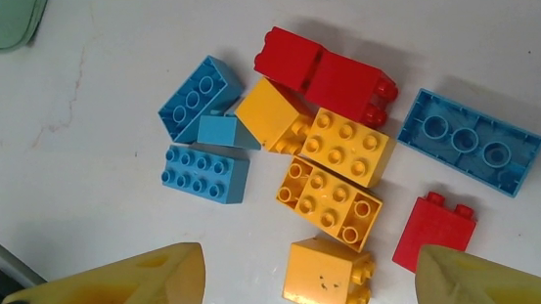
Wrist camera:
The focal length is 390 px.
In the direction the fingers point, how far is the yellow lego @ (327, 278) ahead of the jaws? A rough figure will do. 8 cm
